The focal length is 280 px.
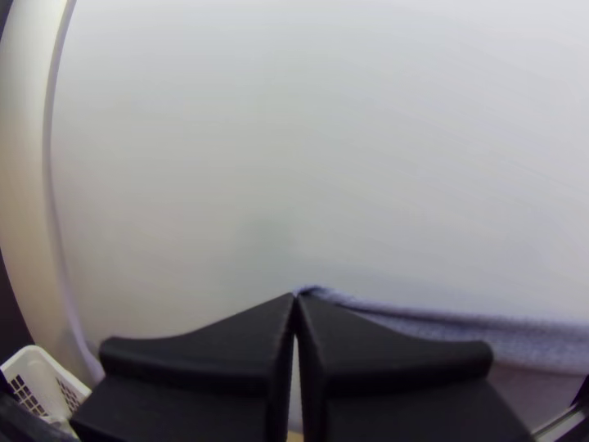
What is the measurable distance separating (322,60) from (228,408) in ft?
1.226

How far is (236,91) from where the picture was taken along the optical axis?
14.03 inches

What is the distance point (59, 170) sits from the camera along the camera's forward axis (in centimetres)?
47.4

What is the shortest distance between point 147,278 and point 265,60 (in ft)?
1.427

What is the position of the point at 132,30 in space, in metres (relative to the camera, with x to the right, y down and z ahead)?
(-0.290, -0.343, 0.357)

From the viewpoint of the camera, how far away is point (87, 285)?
0.546 meters

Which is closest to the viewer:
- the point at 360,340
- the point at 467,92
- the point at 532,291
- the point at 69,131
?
the point at 360,340

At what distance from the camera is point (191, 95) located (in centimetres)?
37.0

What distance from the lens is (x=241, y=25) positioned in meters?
0.327

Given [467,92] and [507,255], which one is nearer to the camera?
[467,92]

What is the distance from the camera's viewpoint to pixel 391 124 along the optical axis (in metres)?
0.327

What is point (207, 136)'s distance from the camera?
383 millimetres

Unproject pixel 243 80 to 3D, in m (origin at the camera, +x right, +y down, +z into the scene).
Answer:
(-0.070, -0.193, 0.350)

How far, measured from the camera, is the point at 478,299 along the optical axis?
361mm

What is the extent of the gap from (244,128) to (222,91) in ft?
0.216

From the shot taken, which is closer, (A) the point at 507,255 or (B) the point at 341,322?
(B) the point at 341,322

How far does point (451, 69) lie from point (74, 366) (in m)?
1.350

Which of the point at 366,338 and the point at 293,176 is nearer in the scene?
the point at 366,338

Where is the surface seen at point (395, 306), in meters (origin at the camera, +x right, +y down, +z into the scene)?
(0.153, 0.128, 0.393)

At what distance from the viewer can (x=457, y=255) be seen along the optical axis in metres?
0.353

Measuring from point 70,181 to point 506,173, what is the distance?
802 millimetres

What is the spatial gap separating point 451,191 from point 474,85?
150 mm

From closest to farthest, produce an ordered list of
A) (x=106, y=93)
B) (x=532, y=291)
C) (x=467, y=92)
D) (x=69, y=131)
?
(x=467, y=92), (x=532, y=291), (x=106, y=93), (x=69, y=131)
